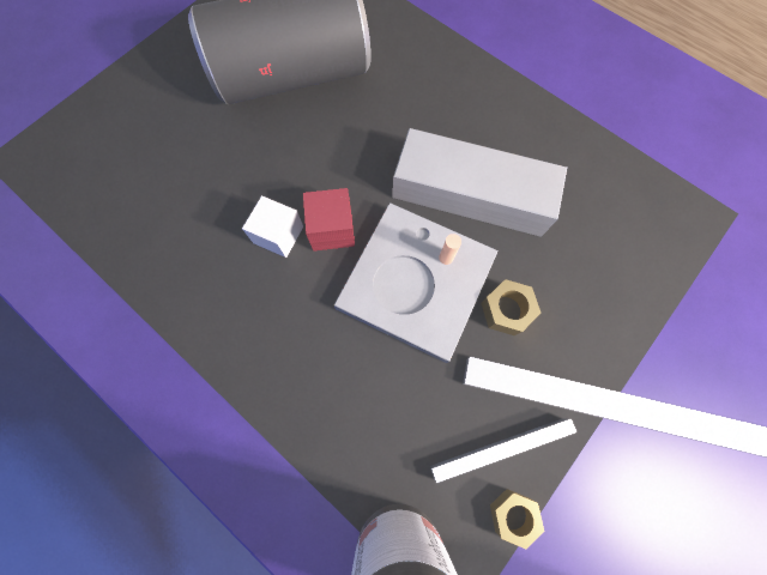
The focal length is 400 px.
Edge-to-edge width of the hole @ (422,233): 1.0 centimetres
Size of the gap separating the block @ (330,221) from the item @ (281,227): 0.6 centimetres
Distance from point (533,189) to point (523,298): 7.6 centimetres
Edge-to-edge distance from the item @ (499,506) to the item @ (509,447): 1.9 centimetres
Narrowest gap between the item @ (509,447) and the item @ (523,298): 6.0 centimetres
